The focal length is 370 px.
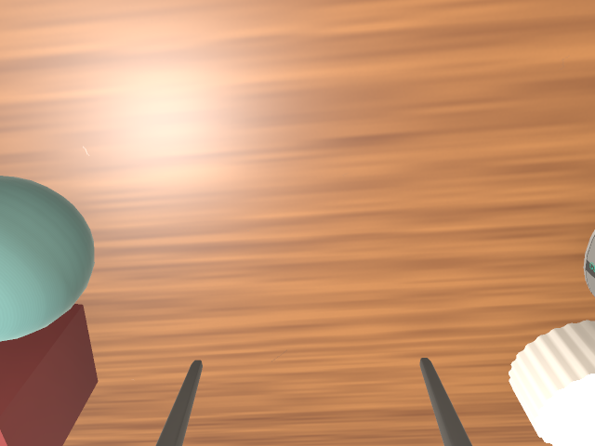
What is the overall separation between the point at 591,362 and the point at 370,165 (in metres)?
0.100

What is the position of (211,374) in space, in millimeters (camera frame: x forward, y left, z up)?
(152, 36, -63)

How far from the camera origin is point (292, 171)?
0.106m

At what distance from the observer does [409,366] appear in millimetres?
148

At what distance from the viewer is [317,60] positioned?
0.091 meters

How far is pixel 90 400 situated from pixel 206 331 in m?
0.071

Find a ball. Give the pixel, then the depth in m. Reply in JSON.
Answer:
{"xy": [39, 256], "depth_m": 0.085}

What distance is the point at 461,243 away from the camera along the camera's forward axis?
0.387ft

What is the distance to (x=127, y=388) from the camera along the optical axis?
0.517 feet

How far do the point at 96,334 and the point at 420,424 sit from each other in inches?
5.67

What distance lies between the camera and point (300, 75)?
93 mm

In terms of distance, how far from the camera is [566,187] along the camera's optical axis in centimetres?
10.7

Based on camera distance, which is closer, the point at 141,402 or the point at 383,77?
the point at 383,77

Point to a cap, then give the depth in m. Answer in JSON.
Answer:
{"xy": [559, 384], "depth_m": 0.124}

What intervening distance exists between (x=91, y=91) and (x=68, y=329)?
0.080m

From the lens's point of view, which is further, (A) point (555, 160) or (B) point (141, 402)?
(B) point (141, 402)

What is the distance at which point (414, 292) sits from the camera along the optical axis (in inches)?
5.05

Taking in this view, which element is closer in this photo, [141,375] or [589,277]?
[589,277]

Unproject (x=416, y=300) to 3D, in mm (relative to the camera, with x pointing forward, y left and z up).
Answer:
(130, -42, -27)
